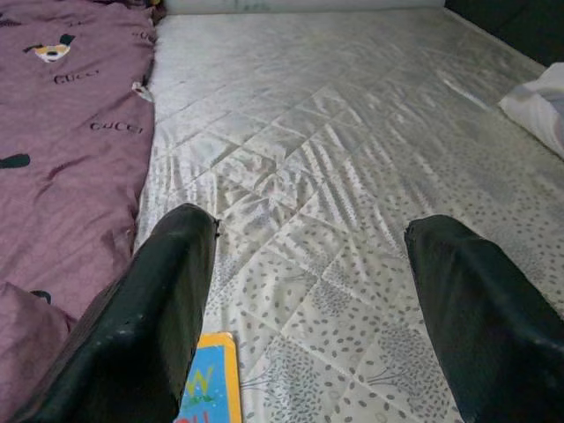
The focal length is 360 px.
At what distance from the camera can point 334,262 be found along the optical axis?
535 millimetres

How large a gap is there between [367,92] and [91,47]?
734 mm

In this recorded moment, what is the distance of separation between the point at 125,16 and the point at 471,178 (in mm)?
1055

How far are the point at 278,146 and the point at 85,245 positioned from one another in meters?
0.396

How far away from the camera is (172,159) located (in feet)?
2.276

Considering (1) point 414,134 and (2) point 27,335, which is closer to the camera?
(2) point 27,335

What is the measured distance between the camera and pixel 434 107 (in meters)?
0.883

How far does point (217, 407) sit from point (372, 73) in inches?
35.84

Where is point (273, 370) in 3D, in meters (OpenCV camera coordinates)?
(-0.011, 0.189, 0.422)

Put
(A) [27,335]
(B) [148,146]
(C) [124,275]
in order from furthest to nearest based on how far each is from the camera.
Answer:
(B) [148,146] → (A) [27,335] → (C) [124,275]

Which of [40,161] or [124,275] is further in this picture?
[40,161]

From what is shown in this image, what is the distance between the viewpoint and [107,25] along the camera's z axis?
1043 millimetres

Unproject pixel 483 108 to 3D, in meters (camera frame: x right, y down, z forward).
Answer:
(0.498, -0.248, 0.896)

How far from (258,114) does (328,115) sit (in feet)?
0.524

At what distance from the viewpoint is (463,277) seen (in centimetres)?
7.2

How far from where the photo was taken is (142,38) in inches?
39.84

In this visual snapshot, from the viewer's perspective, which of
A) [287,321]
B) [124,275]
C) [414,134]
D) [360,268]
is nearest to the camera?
[124,275]

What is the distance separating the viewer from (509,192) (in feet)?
2.202

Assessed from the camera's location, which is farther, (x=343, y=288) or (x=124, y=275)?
(x=343, y=288)

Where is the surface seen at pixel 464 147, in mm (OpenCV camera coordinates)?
(387, -130, 767)

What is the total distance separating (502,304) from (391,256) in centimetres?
50.5

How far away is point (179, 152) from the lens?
71.0 cm

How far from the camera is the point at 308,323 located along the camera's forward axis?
46.4 cm
